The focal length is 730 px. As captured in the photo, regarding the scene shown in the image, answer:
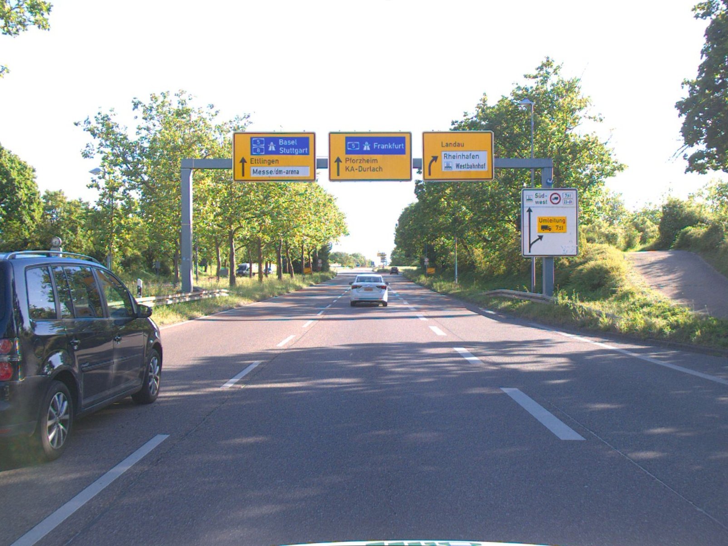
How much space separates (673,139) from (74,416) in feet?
59.9

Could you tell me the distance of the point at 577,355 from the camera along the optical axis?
1463 cm

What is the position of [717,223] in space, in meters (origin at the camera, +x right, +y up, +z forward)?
(15.58, 2.07, 31.96)

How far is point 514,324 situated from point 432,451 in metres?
17.6

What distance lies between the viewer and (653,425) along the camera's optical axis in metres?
7.75

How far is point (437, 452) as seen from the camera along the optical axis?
6.50 meters

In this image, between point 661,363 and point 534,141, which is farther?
point 534,141

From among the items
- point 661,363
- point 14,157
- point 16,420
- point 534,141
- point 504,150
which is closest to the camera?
point 16,420

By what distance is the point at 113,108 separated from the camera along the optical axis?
37951mm

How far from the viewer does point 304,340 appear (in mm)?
17386

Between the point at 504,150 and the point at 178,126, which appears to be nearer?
the point at 178,126

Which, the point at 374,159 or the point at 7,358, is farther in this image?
the point at 374,159

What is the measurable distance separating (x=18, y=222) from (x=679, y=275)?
182 feet

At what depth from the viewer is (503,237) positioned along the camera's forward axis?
52071mm

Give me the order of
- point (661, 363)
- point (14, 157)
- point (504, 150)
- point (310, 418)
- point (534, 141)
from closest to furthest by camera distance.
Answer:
1. point (310, 418)
2. point (661, 363)
3. point (534, 141)
4. point (504, 150)
5. point (14, 157)

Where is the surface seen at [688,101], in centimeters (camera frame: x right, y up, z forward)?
(751, 379, 1679)

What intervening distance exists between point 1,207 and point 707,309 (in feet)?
189

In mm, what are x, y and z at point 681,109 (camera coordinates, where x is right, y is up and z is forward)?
(7480, 3661, 17054)

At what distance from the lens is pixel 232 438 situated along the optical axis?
273 inches

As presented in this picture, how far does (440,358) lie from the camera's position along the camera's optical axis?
1403cm

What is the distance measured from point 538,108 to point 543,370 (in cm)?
2651

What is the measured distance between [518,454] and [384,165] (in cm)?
2488

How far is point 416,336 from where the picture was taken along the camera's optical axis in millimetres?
19154
